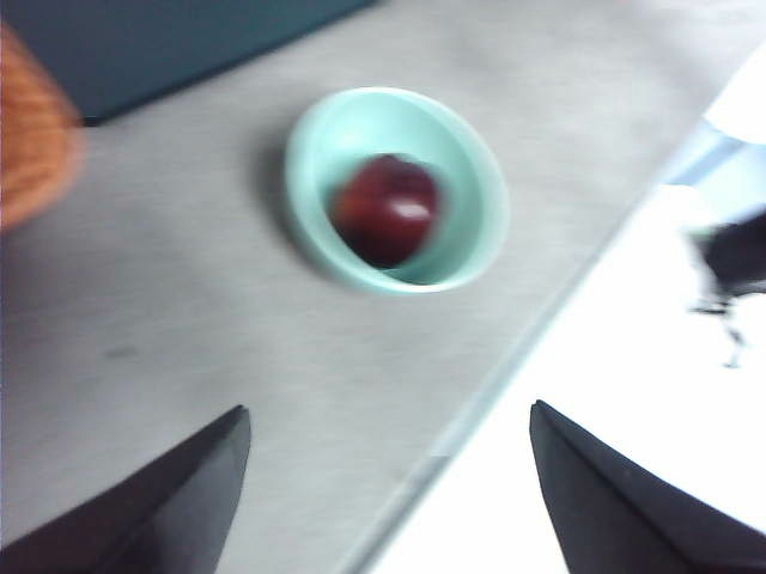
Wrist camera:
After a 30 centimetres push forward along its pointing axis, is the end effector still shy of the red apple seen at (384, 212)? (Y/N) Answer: N
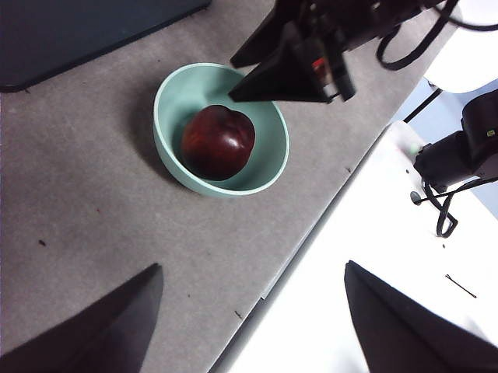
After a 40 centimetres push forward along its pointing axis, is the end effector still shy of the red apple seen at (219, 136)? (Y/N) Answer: N
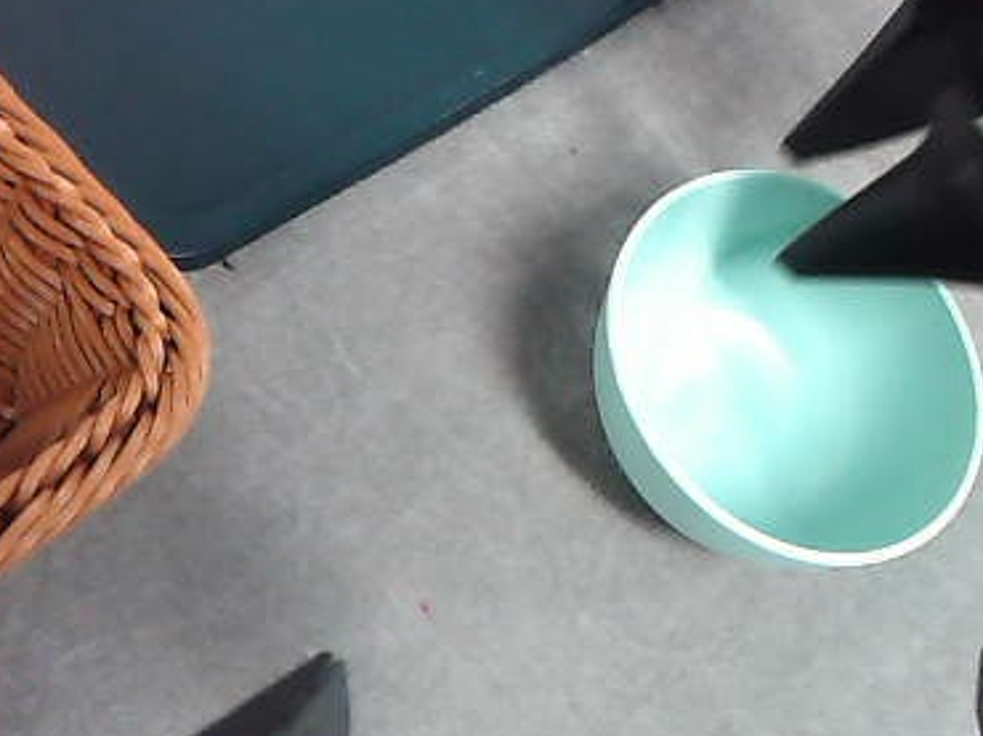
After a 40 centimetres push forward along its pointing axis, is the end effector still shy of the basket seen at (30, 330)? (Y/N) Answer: N
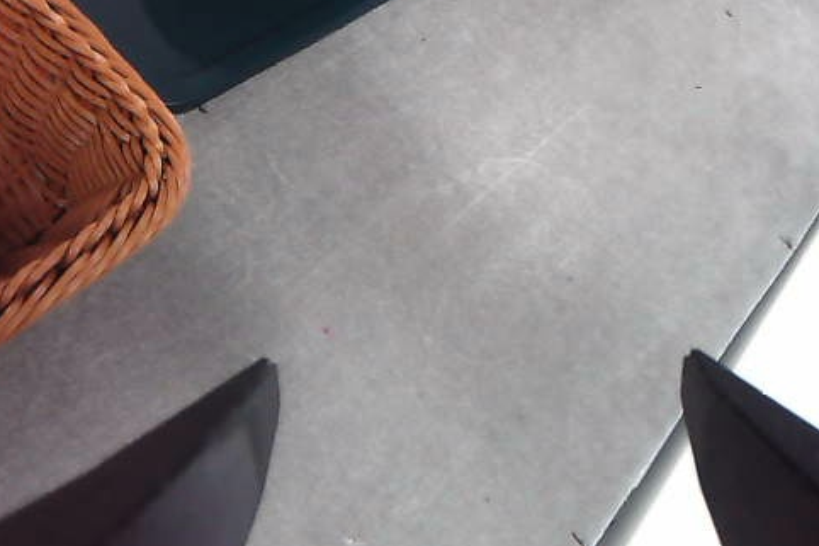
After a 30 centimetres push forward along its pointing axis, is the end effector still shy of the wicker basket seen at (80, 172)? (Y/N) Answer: N
